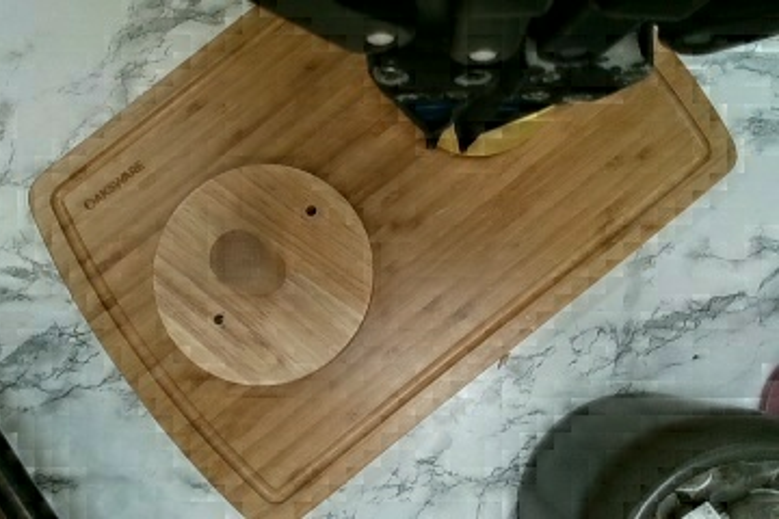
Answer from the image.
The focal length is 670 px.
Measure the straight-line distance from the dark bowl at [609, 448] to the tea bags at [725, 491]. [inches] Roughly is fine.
2 inches
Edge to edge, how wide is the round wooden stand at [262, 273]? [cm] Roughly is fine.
14 centimetres
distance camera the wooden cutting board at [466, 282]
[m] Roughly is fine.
0.44 metres
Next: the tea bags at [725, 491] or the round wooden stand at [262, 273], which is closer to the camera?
The tea bags
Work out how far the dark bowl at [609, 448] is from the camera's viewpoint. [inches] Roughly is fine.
13 inches
